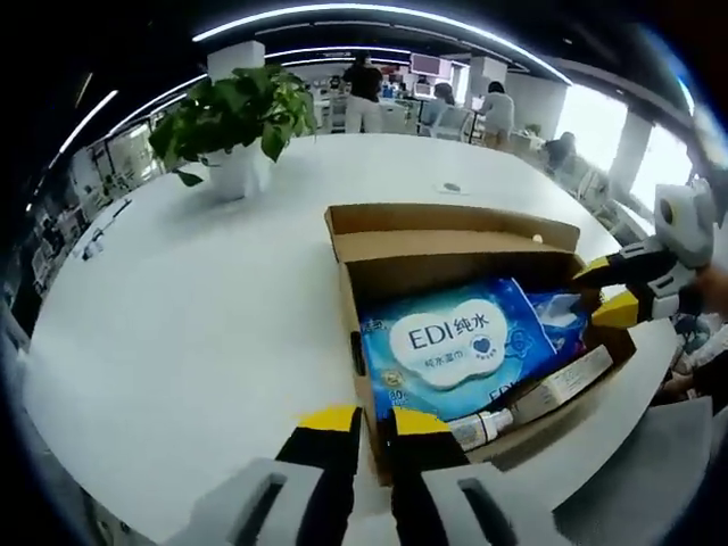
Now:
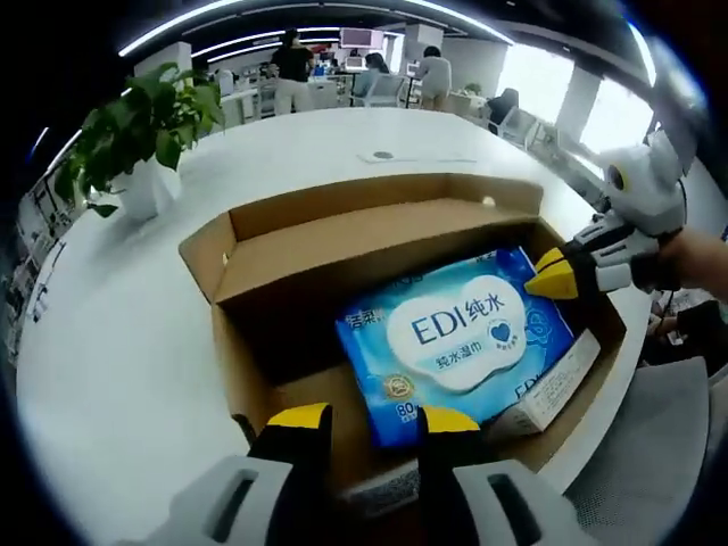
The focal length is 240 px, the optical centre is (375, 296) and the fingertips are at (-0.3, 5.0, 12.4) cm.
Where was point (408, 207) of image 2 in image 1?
[472, 233]
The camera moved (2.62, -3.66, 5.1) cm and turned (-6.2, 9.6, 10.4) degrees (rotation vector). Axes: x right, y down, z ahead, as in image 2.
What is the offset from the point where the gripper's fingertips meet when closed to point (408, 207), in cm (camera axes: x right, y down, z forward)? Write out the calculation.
Match in image 1: (472, 233)
Lens distortion: too large to triangulate
Estimated depth ≈ 26.3 cm
Right of the camera ≈ 3.9 cm
Down from the camera ≈ -10.3 cm
From the fingertips = (right, down, depth) - fingertips = (3.9, -10.3, 26.3) - (-0.3, 5.0, 12.4) = (4.2, -15.3, 13.9) cm
Would the fingertips close on that exact spot? no
